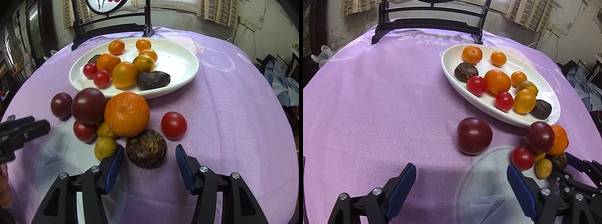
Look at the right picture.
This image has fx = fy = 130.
Operator: How wide is the dark plum at (474, 135) where the fingers would close on it, in millimetres?
Robot: 39 mm
Operator: Work out how far the purple cloth at (377, 109) is from the camera's viewpoint. Answer in millimetres.
Robot: 156 mm
